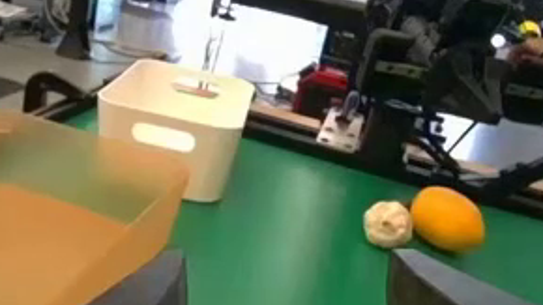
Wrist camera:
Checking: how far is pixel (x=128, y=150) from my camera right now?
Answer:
About 0.496 m from the camera.
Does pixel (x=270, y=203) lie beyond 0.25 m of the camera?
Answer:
Yes.
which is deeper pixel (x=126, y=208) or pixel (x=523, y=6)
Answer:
Pixel (x=523, y=6) is deeper.
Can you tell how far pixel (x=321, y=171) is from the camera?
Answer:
Its depth is about 0.737 m.
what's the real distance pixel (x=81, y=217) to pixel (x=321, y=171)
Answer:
About 0.326 m apart.
